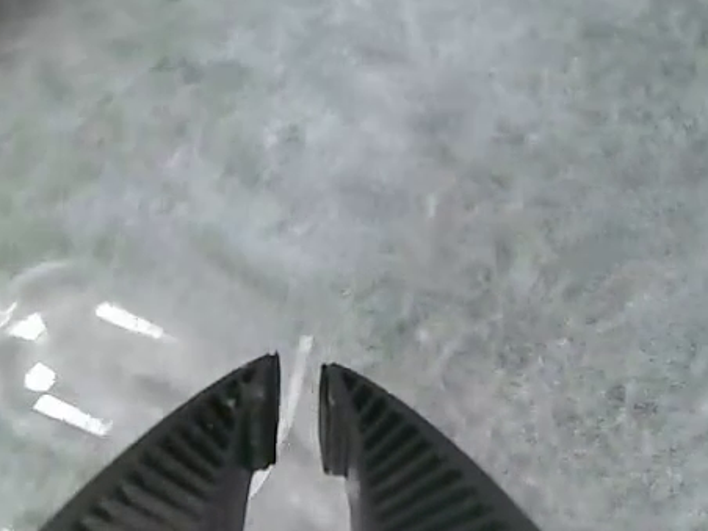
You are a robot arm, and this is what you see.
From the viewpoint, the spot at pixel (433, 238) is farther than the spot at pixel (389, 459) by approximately 80 millimeters.
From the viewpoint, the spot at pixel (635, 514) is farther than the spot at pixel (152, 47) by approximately 40 millimeters.
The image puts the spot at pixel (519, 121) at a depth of 187 millimeters.
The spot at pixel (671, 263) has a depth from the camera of 200 millimeters.
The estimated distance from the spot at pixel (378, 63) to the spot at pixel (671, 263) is 100 millimeters.
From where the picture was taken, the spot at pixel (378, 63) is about 179 millimeters away.
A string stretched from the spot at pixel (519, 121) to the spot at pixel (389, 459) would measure 111 millimeters.
